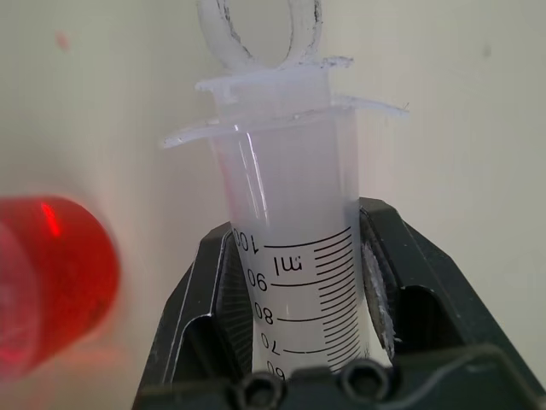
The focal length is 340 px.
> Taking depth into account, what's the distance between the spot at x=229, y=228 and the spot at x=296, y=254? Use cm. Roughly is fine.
2 cm
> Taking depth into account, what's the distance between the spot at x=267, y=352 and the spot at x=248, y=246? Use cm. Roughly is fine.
3 cm
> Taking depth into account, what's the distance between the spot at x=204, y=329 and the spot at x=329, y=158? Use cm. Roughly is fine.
4 cm
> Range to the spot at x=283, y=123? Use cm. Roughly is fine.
7 cm
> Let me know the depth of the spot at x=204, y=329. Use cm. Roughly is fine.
6 cm
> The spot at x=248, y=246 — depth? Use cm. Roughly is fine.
8 cm
